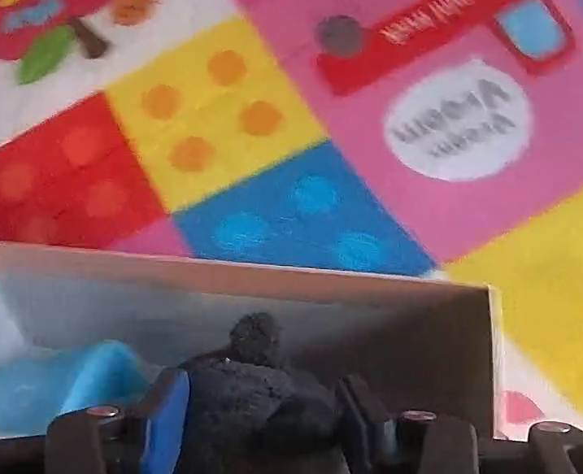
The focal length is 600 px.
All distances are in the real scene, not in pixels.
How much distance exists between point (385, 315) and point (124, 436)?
110 millimetres

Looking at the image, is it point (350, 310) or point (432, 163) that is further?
point (432, 163)

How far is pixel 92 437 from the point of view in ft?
0.28

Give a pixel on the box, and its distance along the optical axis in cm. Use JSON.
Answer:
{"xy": [222, 276], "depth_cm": 19.8}

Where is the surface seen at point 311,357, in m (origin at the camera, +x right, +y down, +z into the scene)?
(0.007, 0.041, 0.205)

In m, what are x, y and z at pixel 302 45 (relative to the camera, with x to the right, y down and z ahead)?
(0.007, -0.110, 0.340)

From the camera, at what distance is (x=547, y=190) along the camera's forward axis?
0.30 m

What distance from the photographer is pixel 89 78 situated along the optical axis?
0.34m

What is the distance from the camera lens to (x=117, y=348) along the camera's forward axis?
0.656ft

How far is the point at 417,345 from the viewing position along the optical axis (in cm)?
19.1

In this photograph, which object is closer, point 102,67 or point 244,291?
point 244,291

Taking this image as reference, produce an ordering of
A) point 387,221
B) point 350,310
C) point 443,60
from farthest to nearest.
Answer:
point 443,60, point 387,221, point 350,310

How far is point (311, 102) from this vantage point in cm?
33.1

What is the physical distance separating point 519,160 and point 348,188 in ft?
0.32

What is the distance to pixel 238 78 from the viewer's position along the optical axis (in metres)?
0.34

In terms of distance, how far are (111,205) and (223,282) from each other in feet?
0.46

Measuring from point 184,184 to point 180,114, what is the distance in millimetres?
44

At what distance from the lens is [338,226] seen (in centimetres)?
29.9

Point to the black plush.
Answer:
(271,427)
